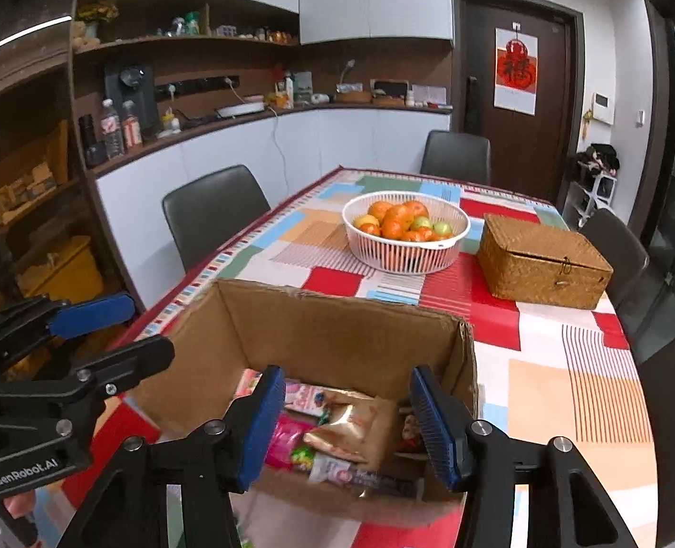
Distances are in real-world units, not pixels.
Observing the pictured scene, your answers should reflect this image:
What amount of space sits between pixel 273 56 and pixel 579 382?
2510 mm

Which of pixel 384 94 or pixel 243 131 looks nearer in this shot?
pixel 243 131

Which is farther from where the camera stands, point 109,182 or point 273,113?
point 273,113

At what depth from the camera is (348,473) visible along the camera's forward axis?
230 mm

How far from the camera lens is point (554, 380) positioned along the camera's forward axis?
30.2 cm

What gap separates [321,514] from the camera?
207 millimetres

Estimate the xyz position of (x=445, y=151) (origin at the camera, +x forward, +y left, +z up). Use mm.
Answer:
(1447, -590, 687)

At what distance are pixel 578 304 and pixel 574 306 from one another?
0.033 feet

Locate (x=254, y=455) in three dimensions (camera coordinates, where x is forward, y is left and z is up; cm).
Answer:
(7.5, 2.6, -5.5)

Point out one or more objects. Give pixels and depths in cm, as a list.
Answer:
- shut woven box [543,260]: 39.1 cm
- open cardboard box [324,326]: 25.7 cm

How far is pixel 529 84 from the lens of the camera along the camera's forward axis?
4.895ft

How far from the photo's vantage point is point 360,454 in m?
0.24

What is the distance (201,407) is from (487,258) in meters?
0.51

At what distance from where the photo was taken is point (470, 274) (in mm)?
514

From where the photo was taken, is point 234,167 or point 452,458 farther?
point 234,167

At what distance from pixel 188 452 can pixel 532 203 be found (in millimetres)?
1122

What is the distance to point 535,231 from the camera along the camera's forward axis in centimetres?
46.6

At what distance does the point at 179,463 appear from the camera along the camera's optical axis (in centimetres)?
6.0
